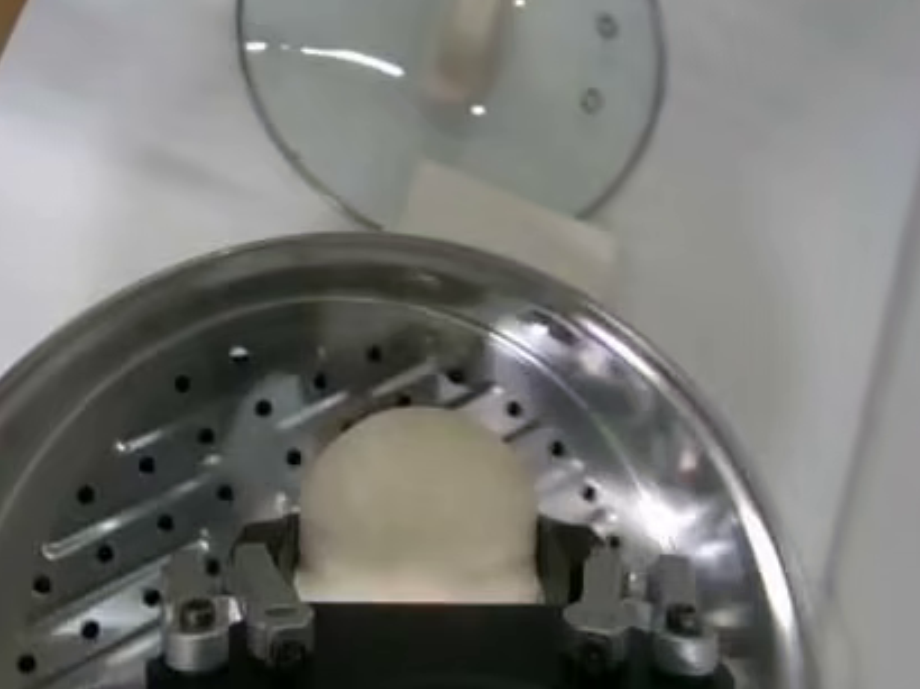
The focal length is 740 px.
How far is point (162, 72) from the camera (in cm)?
45.4
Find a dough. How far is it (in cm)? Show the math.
Position in the image: (420, 499)
Edges: (302, 503), (536, 507)
Size in pixels = sqrt((536 - 302)^2 + (507 - 503)^2) = 234 px
True size ≈ 7.3 cm
Distance = focal length * true size / size in pixels = 740 * 7.3 / 234 = 23.1 cm
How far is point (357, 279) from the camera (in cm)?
25.8
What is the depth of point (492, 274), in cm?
23.9
